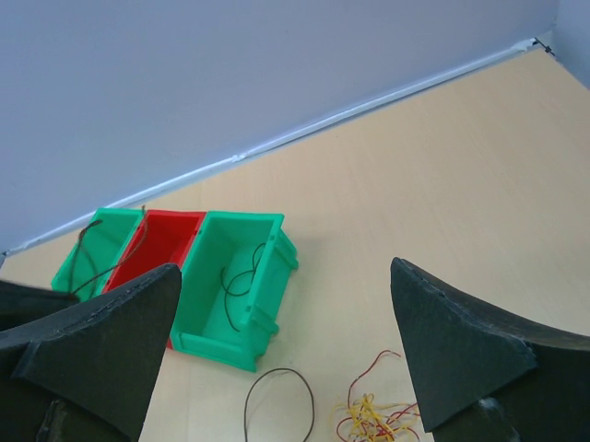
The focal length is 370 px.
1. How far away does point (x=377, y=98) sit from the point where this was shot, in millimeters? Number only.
618
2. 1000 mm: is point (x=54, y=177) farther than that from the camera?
Nope
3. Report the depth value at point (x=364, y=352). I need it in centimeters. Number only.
39.6
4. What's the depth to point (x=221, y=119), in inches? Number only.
24.5
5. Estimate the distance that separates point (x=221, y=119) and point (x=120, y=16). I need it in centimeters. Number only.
20.5
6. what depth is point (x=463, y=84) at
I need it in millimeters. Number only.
565
